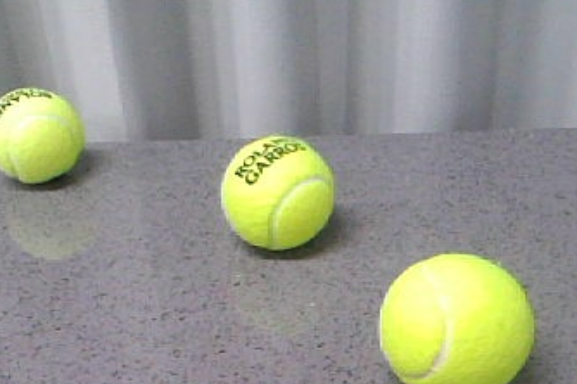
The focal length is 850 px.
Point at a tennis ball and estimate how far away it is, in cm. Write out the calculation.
Pixel: (456, 322)
Edge pixels: (379, 327), (532, 327)
Apparent size = 532 - 379 = 153 px
Physical size ≈ 6.5 cm
Depth = focal length · physical size / apparent size = 850 · 6.5 / 153 = 36.1 cm
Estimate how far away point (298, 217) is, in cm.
48.9
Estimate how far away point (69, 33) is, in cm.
65.4
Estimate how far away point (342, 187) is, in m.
0.58
